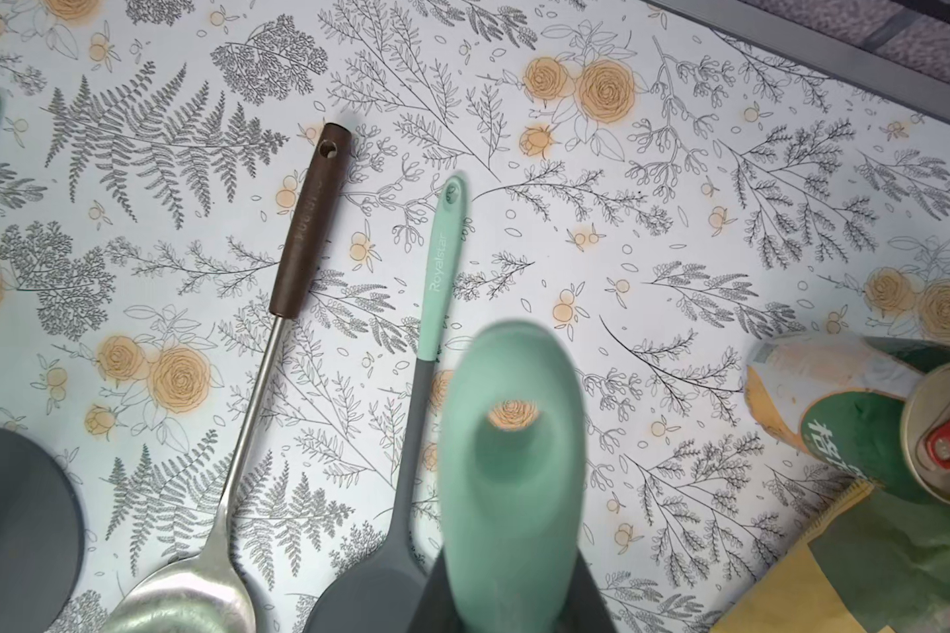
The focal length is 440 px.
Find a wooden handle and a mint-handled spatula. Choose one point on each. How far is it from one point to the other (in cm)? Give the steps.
Wooden handle: pixel (325, 176), depth ≈ 27.7 cm
Mint-handled spatula: pixel (365, 608), depth ≈ 27.1 cm
Gap in the image plane ≈ 24.9 cm
Depth gap = 27.7 − 27.1 = 0.6 cm
Straight-line distance = √(gap in the image plane² + depth gap²) = √(24.9² + 0.6²) = 24.9 cm
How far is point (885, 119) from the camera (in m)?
0.297
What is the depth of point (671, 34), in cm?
29.8
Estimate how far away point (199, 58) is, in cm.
29.6
